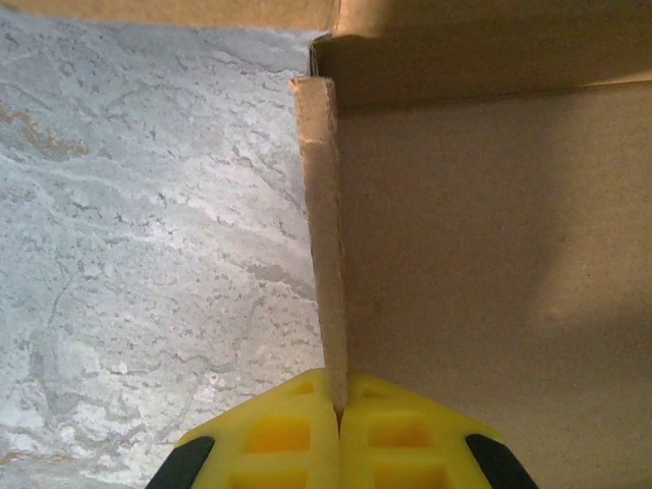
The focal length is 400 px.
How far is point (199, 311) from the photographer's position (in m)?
0.122

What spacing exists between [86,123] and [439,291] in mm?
114

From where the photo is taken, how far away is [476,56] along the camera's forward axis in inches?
3.85

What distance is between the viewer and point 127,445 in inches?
4.83

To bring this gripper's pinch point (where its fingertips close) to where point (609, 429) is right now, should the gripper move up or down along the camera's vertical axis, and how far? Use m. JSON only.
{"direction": "down", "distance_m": 0.024}

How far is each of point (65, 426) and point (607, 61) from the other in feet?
0.614

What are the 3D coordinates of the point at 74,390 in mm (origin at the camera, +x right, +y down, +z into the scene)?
(-78, 44, 120)

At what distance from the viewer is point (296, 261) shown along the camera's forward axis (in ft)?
0.404

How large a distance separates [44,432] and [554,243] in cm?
16.4

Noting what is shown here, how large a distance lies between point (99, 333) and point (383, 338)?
0.085 meters

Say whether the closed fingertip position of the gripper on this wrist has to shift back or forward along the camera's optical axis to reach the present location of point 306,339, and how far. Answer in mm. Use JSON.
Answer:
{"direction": "forward", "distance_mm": 32}

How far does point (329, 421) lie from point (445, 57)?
8.6 cm

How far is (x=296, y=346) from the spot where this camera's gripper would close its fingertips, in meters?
0.034

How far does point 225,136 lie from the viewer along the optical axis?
0.119 metres

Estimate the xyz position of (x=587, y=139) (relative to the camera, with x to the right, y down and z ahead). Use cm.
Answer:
(7.4, -3.1, 11.4)

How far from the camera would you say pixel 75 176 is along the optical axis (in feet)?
0.380

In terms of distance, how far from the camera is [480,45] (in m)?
0.095

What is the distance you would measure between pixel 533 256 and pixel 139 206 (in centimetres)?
11.8

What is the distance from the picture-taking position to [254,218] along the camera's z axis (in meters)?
0.121

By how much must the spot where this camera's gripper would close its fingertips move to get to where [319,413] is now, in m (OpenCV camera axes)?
(-0.003, -0.005, -0.023)

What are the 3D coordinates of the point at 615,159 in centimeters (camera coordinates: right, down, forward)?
(8.4, -2.5, 11.6)

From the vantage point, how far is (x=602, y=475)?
0.422 feet
